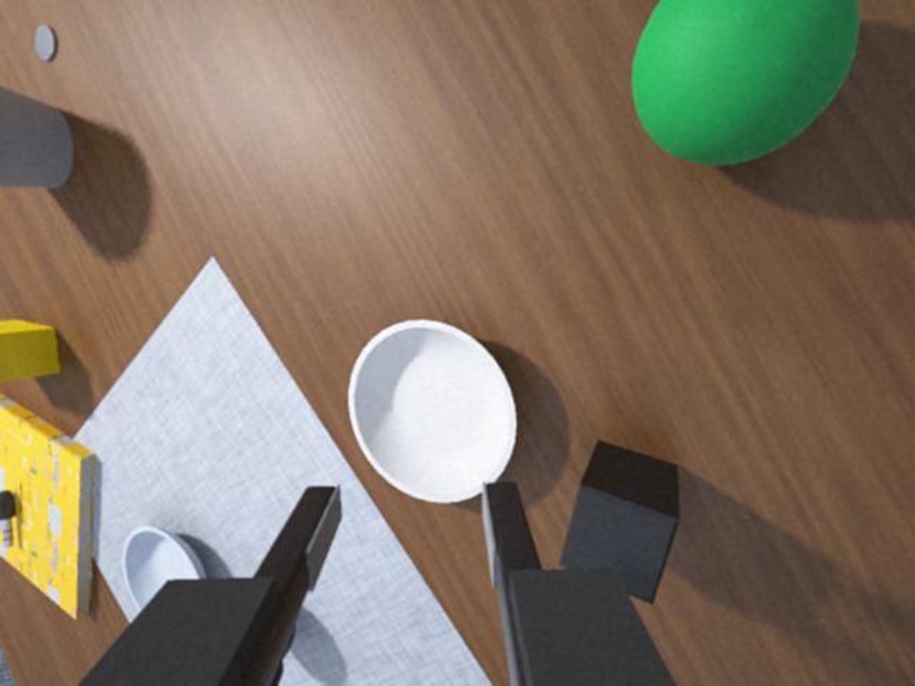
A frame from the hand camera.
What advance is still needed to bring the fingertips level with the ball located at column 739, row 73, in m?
0.010 m
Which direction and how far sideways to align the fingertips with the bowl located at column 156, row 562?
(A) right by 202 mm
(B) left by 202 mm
(B) left by 202 mm
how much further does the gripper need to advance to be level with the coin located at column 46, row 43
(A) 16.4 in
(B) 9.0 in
(B) 9.0 in
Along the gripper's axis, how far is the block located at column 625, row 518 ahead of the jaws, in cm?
2.2 cm
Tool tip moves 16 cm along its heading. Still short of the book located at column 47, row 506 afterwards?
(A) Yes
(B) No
(A) Yes
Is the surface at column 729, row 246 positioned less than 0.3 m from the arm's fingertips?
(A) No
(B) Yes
(B) Yes
